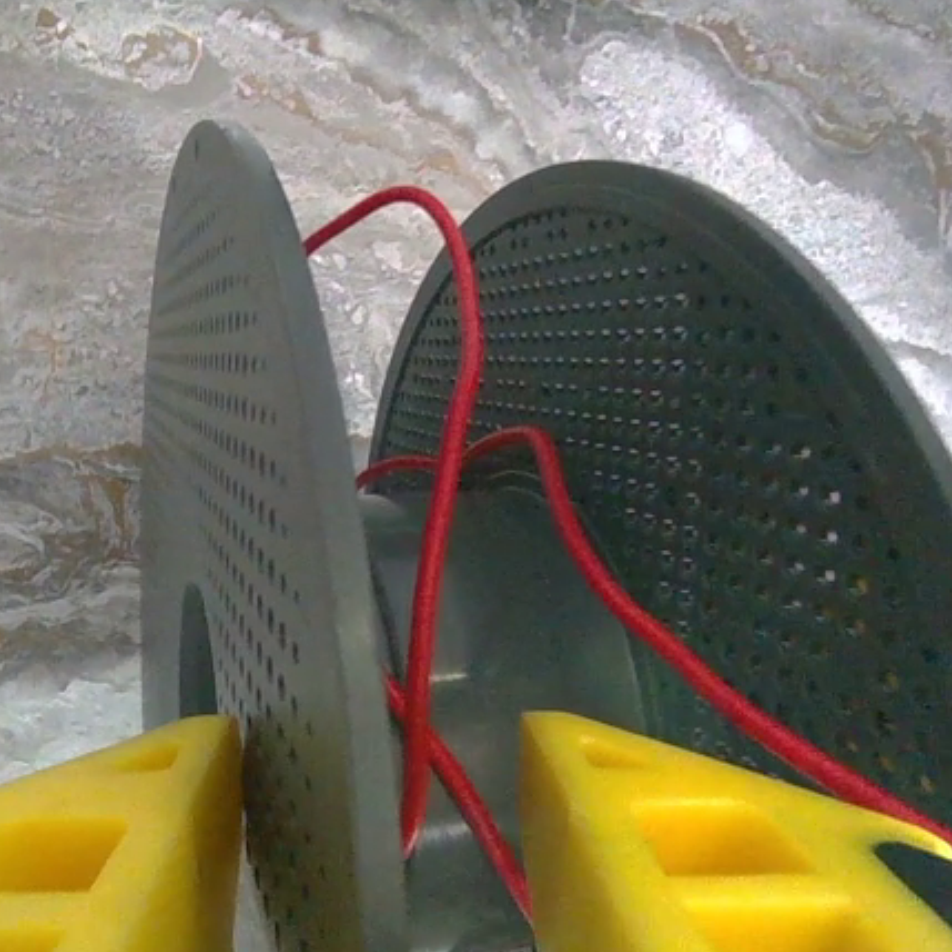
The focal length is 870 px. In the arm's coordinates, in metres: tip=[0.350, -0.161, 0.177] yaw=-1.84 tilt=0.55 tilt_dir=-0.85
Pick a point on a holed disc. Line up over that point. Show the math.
Holed disc: pixel (771, 493)
Going straight down, the gripper lands at: (197, 560)
Gap right in the image ≈ 0.052 m
Gap up in the image ≈ 0.027 m
Image right, in the arm's axes = (cos(yaw), sin(yaw)) = (cos(-1.84), sin(-1.84)) = (-0.266, -0.964)
Image up, in the arm's axes = (-sin(yaw), cos(yaw)) = (0.964, -0.266)
Move = gap right × image right + gap up × image up = 0.052 × (-0.266, -0.964) + 0.027 × (0.964, -0.266) = (0.012, -0.057) m
Goal = tip + move = (0.350, -0.161) + (0.012, -0.057) = (0.362, -0.218) m
Length of the move = √(0.012² + (-0.057)²) = 0.058 m
Lined up before moving (within 0.02 m)? 0.058 ≥ 0.02, so no
